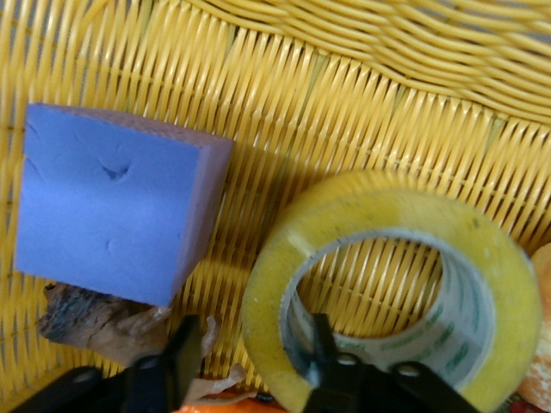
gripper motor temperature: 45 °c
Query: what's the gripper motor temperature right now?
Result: the gripper motor is at 45 °c.
Query: What distance separates the yellow basket located at [344, 95] from the camera? Give it in millimeters.
Result: ~153 mm
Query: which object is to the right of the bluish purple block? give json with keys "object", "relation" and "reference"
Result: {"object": "roll of tape", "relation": "right of", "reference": "bluish purple block"}
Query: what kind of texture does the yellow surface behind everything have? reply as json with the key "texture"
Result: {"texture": "woven"}
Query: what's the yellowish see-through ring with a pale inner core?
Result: a roll of tape
